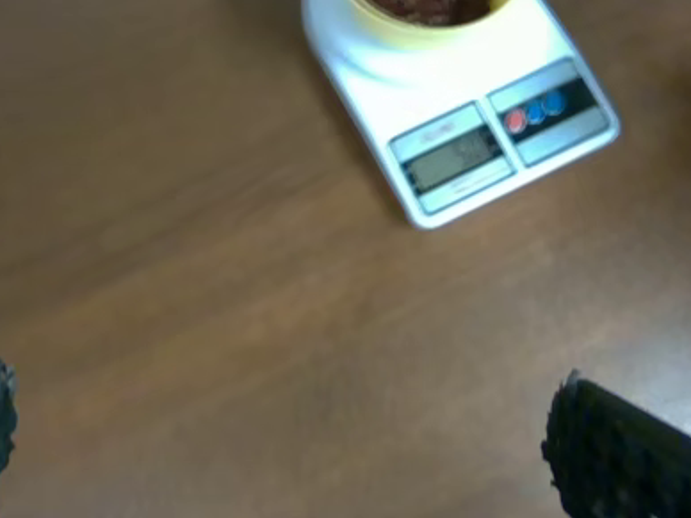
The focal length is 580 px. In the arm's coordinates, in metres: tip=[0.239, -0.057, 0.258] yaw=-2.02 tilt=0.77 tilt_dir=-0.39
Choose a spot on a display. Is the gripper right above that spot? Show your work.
Display: at (462, 153)
Spot straight below the gripper: (313, 393)
Error right in the image ≈ 0.095 m
Error up in the image ≈ 0.148 m
Image right, in the arm's axes = (cos(yaw), sin(yaw)) = (cos(-2.02), sin(-2.02)) = (-0.434, -0.901)
Image up, in the arm's axes = (-sin(yaw), cos(yaw)) = (0.901, -0.434)
Move = error right × image right + error up × image up = 0.095 × (-0.434, -0.901) + 0.148 × (0.901, -0.434) = (0.092, -0.150) m
New position = tip + move = (0.239, -0.057) + (0.092, -0.150) = (0.331, -0.207) m
Length of the move = √(0.092² + (-0.150)²) = 0.176 m
Lined up (within 0.02 m)? 0.176 ≥ 0.02, so no
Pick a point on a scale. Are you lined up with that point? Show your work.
Scale: at (481, 111)
Spot straight below the gripper: (313, 393)
Error right in the image ≈ 0.110 m
Error up in the image ≈ 0.177 m
Image right, in the arm's axes = (cos(yaw), sin(yaw)) = (cos(-2.02), sin(-2.02)) = (-0.434, -0.901)
Image up, in the arm's axes = (-sin(yaw), cos(yaw)) = (0.901, -0.434)
Move = error right × image right + error up × image up = 0.110 × (-0.434, -0.901) + 0.177 × (0.901, -0.434) = (0.112, -0.176) m
New position = tip + move = (0.239, -0.057) + (0.112, -0.176) = (0.351, -0.233) m
Length of the move = √(0.112² + (-0.176)²) = 0.209 m
Lined up (within 0.02 m)? 0.209 ≥ 0.02, so no
